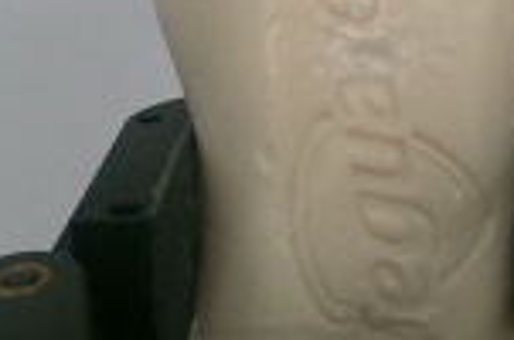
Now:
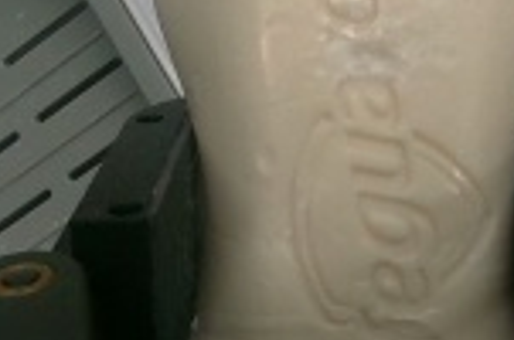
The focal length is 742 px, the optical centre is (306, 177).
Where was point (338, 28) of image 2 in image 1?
moved
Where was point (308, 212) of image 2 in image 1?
moved
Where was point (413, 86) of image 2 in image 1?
moved
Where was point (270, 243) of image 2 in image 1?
moved
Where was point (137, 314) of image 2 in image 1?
on the gripper
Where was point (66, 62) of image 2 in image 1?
out of view
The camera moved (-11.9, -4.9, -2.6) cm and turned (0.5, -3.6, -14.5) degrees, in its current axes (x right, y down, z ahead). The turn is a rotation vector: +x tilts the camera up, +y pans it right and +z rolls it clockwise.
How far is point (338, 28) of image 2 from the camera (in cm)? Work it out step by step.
In image 1: it moved, so can't triangulate
Estimated depth ≈ 7.4 cm
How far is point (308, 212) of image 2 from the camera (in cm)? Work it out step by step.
In image 1: it moved, so can't triangulate
Estimated depth ≈ 7.5 cm
